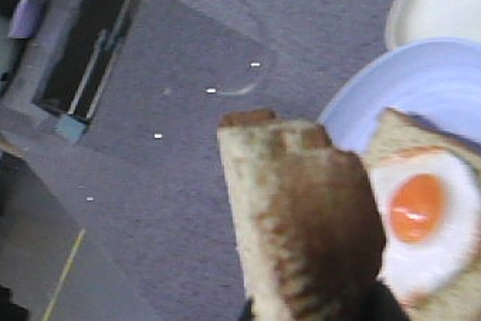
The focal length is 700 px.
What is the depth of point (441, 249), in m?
0.339
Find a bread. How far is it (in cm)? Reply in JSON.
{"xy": [308, 230], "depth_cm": 9.3}
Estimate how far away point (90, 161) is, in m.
0.956
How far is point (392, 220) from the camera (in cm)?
36.3
